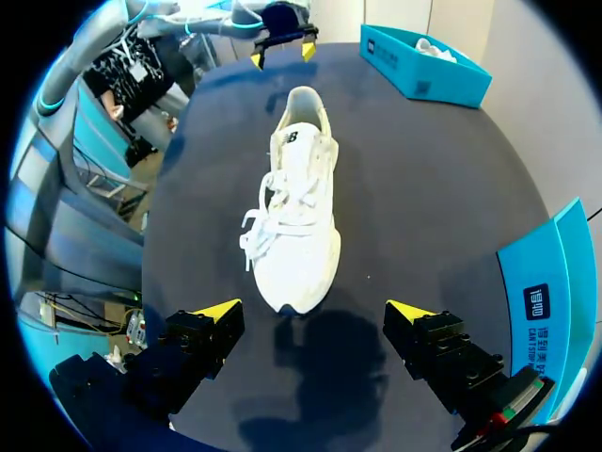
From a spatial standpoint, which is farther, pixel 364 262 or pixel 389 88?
pixel 389 88

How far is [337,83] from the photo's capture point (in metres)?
0.416

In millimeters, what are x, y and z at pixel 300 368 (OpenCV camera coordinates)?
(-18, 175, 209)

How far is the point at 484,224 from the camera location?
0.253m

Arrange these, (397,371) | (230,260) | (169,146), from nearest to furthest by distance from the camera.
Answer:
1. (397,371)
2. (230,260)
3. (169,146)

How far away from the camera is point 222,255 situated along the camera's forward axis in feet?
0.889

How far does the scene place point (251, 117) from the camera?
38.5cm

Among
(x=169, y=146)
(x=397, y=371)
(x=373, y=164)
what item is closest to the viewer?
(x=397, y=371)

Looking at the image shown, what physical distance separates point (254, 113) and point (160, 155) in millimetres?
1989

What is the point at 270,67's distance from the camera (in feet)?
1.649

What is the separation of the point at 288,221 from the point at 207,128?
39.3cm

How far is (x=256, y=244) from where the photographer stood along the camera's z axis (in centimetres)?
20.3

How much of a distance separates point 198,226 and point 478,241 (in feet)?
1.540

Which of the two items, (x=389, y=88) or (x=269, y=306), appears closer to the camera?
(x=269, y=306)

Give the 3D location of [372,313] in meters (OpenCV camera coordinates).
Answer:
(0.074, 0.103, 0.228)

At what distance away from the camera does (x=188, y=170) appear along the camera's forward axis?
344mm

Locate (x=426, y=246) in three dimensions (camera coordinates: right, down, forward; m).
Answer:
(0.161, 0.021, 0.252)

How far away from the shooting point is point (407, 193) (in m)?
0.284

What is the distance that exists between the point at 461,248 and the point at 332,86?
470 millimetres

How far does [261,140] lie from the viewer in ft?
1.147

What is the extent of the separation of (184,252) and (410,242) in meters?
0.352

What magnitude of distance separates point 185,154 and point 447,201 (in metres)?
0.544

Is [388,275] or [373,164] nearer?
[388,275]
